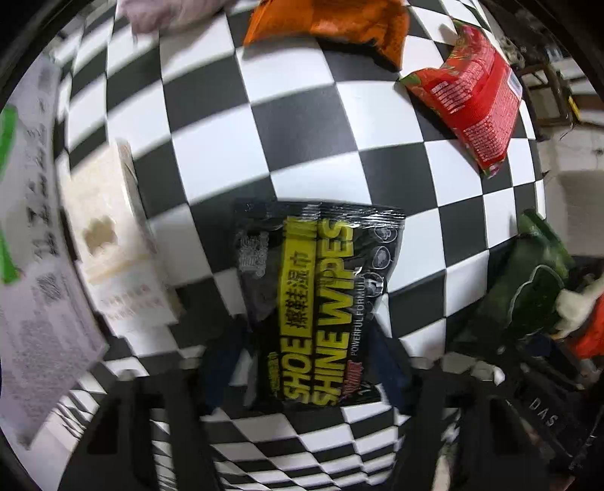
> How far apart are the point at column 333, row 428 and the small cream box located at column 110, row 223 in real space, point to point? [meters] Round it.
0.18 m.
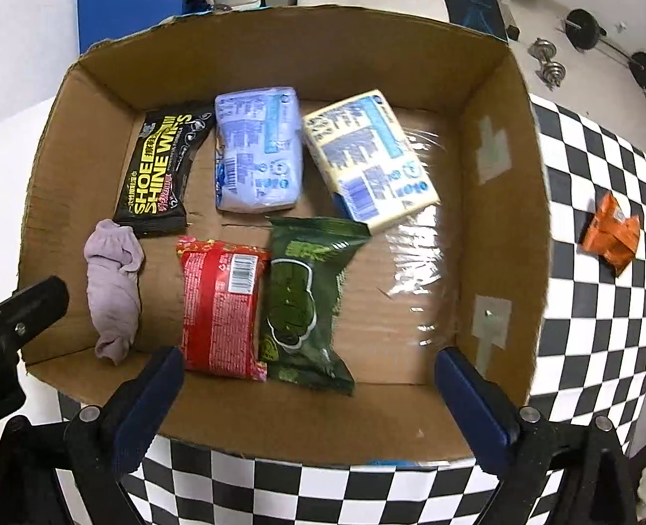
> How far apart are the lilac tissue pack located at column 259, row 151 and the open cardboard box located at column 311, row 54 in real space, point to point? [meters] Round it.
0.08 m.
